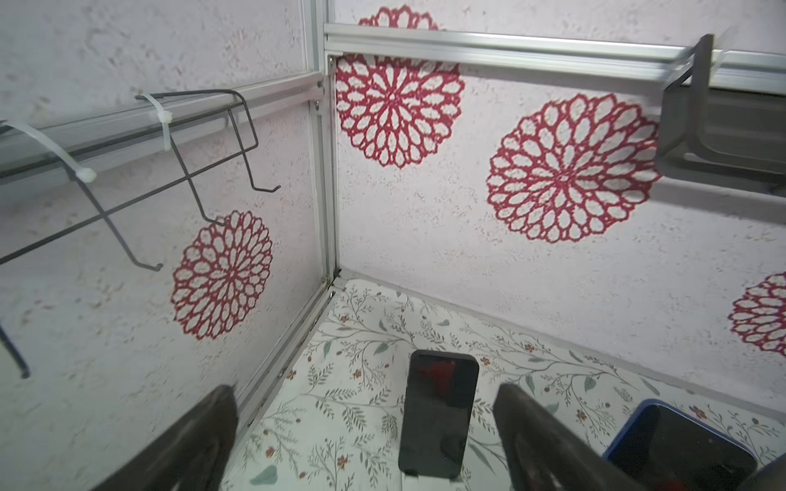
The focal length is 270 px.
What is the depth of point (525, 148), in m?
0.384
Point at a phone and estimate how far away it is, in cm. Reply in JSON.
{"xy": [443, 374], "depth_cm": 28.6}
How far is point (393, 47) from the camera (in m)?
0.367
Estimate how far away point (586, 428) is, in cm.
39.1
